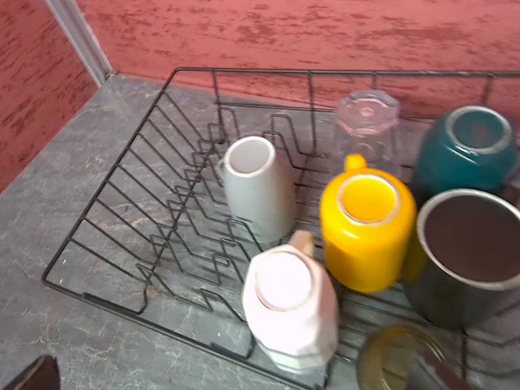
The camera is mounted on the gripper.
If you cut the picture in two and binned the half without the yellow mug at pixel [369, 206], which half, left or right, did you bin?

left

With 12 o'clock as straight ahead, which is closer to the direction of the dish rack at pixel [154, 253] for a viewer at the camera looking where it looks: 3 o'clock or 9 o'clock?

9 o'clock

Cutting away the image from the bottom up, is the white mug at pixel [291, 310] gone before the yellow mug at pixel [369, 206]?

yes

